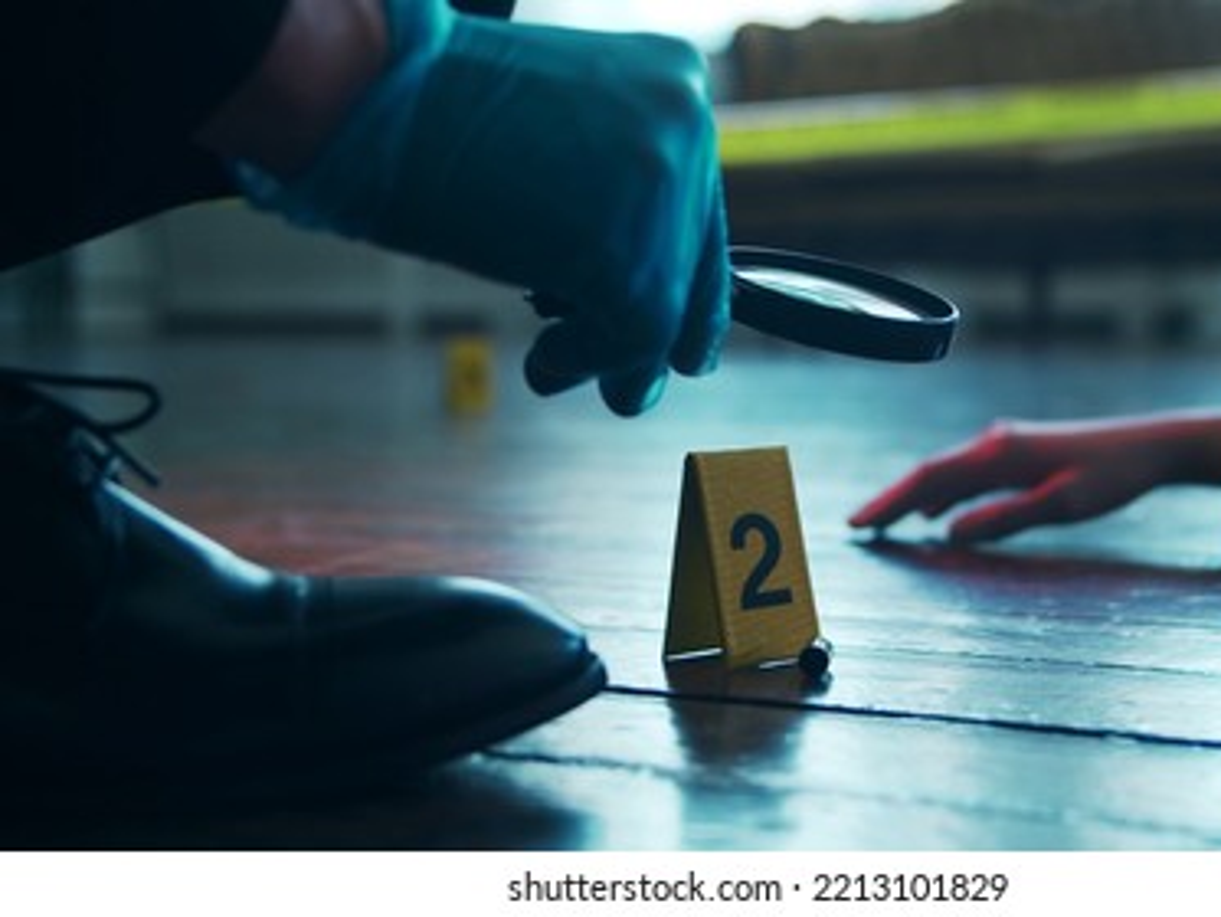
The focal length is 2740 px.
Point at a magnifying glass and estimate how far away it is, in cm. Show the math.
Position in the image: (829, 306)
Opposite edges: (531, 293), (954, 325)
Size in pixels = sqrt((954 - 531)^2 + (325 - 293)^2) = 424 px
Actual size: about 17.1 cm
Depth = focal length * actual size / size in pixels = 2740 * 17.1 / 424 = 110.5 cm
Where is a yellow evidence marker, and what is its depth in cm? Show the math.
Position in the image: (738, 561)
Opposite edges: (738, 450), (741, 666)
Size in pixels = sqrt((741 - 738)^2 + (666 - 450)^2) = 216 px
Actual size: about 9.4 cm
Depth = focal length * actual size / size in pixels = 2740 * 9.4 / 216 = 119.2 cm
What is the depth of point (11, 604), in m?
0.969
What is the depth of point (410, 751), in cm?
98.5
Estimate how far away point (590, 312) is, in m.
0.993
